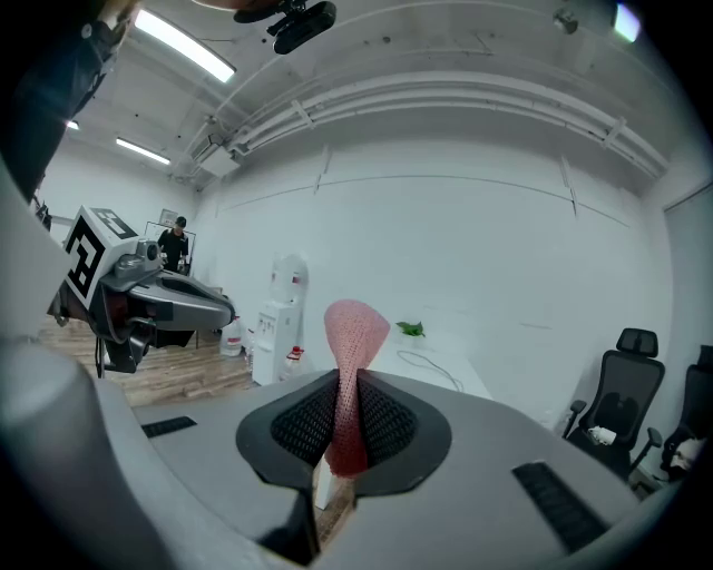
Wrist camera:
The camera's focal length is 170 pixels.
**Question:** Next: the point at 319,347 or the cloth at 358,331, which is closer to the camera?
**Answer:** The cloth at 358,331

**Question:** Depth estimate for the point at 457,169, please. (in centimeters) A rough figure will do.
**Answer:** 117 centimeters

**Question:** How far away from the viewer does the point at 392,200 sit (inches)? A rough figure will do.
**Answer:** 54 inches

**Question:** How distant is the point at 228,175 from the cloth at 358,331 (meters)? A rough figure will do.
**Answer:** 4.51 meters

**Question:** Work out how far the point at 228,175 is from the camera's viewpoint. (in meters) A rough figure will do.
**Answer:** 2.76 meters

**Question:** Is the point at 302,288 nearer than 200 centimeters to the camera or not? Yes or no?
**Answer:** Yes

